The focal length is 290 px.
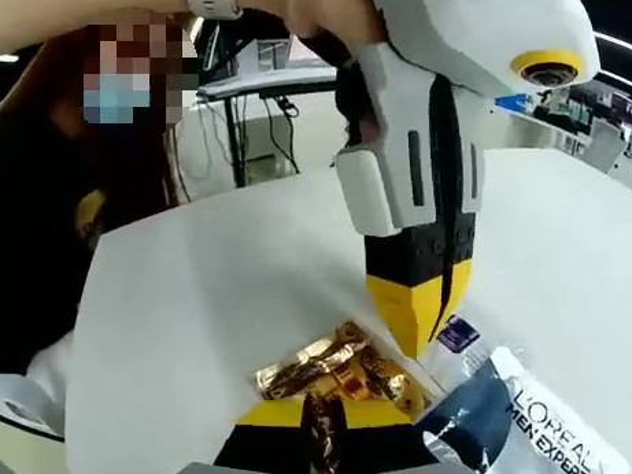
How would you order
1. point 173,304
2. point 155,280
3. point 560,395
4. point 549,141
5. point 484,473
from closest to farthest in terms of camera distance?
point 484,473 < point 560,395 < point 173,304 < point 155,280 < point 549,141

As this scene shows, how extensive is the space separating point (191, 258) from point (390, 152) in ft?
0.607

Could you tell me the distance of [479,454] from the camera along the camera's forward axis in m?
0.080

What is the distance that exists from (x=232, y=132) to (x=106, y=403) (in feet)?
4.635

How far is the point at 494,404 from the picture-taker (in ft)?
0.325

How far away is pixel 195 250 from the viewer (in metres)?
0.228

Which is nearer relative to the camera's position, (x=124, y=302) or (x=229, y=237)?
(x=124, y=302)

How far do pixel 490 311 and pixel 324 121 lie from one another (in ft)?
5.904

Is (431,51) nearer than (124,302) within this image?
Yes

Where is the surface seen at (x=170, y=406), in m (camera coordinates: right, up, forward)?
(-0.072, -0.080, 0.111)

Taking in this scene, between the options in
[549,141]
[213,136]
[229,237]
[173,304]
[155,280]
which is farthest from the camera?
[549,141]

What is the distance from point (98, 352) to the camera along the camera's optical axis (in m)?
0.136

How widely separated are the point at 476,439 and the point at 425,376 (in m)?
0.042

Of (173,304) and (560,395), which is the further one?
(173,304)

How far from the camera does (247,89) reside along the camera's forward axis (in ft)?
1.090

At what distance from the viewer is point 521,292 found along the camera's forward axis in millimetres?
165

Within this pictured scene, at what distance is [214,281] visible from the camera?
19.2cm

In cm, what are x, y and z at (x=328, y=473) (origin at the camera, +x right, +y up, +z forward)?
(0.4, -9.5, 8.8)

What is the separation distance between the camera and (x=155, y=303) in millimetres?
175

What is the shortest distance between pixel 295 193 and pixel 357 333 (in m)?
0.196

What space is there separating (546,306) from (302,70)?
1.530ft

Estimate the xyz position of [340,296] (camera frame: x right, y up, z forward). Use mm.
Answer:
(15, -36, 174)

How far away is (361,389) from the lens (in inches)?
4.61
